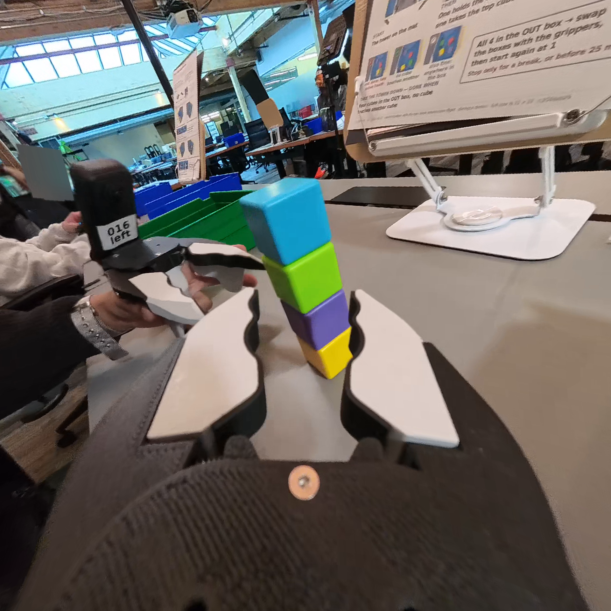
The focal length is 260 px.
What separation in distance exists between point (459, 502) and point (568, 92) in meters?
0.308

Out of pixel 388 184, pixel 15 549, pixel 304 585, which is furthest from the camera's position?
pixel 388 184

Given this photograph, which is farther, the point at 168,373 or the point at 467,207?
the point at 467,207

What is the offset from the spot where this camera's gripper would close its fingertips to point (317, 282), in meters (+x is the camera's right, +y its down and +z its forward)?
(0.009, -0.010, 0.039)

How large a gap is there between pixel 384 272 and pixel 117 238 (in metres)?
0.316

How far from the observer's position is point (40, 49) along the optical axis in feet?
14.663

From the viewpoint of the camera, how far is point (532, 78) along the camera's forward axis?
0.212 meters

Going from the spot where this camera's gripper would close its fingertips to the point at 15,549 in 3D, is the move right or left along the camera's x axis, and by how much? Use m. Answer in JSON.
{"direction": "left", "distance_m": 0.232}

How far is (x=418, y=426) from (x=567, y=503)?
0.156 metres

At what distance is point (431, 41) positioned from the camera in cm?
26.5

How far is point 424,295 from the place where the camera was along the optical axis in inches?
11.66

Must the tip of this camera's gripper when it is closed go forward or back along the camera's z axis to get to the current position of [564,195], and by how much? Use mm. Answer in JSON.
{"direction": "forward", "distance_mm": 233}

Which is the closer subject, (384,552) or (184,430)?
(384,552)

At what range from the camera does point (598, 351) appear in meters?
0.196

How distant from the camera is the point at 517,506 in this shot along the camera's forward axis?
0.168ft

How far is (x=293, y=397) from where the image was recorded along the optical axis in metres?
0.239

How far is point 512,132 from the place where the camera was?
228 mm

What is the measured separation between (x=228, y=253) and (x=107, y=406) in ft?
0.747

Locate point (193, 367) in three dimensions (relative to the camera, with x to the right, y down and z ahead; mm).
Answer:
(-35, 19, 80)

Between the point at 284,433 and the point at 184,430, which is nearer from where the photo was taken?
the point at 184,430

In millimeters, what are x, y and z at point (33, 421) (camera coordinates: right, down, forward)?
(-1484, 632, 1397)

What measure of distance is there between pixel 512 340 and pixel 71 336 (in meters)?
0.461

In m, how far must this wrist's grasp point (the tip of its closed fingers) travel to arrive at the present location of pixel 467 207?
0.403

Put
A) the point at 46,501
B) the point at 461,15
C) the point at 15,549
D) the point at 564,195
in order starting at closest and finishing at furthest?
the point at 15,549, the point at 461,15, the point at 46,501, the point at 564,195

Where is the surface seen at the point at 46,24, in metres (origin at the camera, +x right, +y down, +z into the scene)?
(-3.974, -4.316, 3.940)

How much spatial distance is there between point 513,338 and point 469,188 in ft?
1.279

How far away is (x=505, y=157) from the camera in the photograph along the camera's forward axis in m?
2.099
